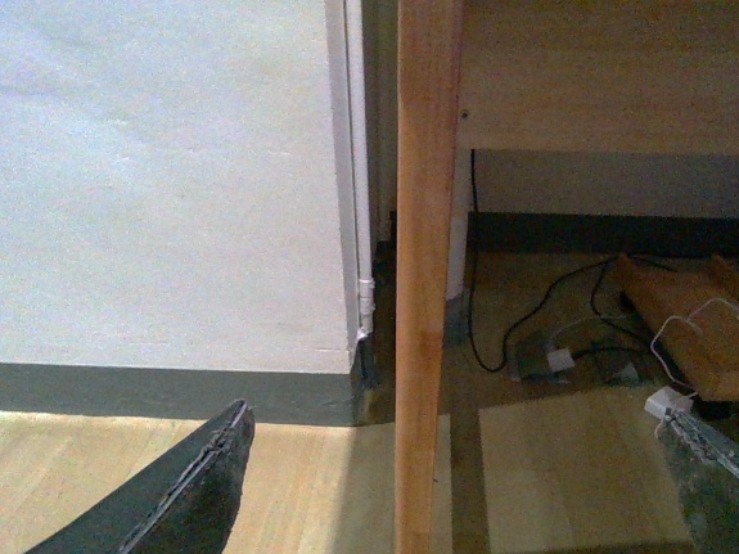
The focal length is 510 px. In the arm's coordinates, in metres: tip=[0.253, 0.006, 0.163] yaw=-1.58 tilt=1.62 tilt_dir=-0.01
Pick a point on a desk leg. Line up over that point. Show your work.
Desk leg: pixel (424, 323)
Where the gripper would land: below the image
Gap right in the image ≈ 0.006 m
Gap up in the image ≈ 0.292 m
Image right, in the arm's axes = (cos(yaw), sin(yaw)) = (cos(-1.58), sin(-1.58)) = (-0.009, -1.000)
Image up, in the arm's axes = (-sin(yaw), cos(yaw)) = (1.000, -0.009)
Move = gap right · image right + gap up · image up = 0.006 · (-0.009, -1.000) + 0.292 · (1.000, -0.009) = (0.292, -0.009) m
New position = tip + move = (0.253, 0.006) + (0.292, -0.009) = (0.545, -0.003) m
Length of the move = √(0.292² + (-0.009)²) = 0.292 m
Lined up before the move (within 0.02 m)? 0.292 ≥ 0.02, so no
